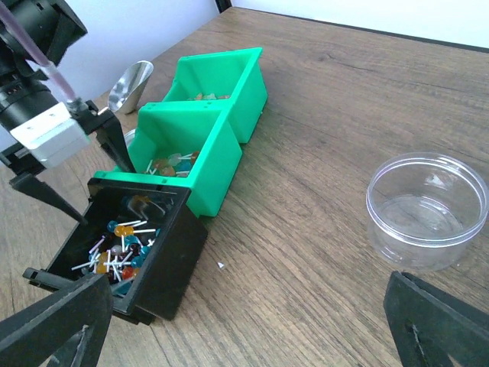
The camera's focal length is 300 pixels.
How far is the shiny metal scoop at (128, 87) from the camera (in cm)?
56.2
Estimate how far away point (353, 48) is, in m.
0.482
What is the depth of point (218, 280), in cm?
30.7
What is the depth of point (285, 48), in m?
0.546
